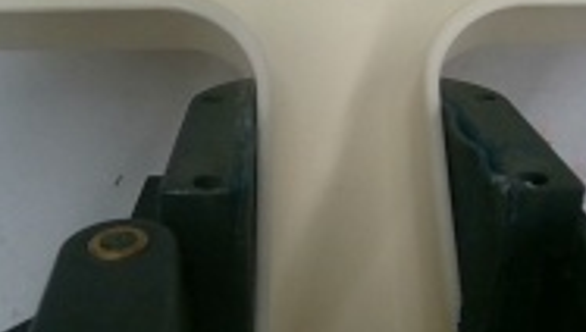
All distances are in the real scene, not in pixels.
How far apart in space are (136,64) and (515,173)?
10.2 centimetres

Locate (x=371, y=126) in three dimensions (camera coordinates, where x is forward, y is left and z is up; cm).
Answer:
(10.0, -1.1, 0.6)

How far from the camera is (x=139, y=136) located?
15.0 cm

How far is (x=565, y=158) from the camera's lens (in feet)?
0.478

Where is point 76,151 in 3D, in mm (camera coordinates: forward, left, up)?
(151, 48, 3)

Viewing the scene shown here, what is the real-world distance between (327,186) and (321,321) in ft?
0.062

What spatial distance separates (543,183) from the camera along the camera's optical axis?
6.8 centimetres

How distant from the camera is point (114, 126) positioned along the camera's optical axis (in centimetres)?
15.1

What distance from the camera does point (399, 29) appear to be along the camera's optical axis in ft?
0.341

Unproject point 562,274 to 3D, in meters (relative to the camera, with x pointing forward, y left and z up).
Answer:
(0.069, -0.028, -0.011)

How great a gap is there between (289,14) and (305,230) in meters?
0.034

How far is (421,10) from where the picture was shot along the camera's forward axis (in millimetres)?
105

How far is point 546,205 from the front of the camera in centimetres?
6.7

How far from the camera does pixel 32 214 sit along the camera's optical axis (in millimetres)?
152

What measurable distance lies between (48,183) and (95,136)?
0.59 inches

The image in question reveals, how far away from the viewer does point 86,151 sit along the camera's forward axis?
151 mm

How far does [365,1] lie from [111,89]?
0.069 metres
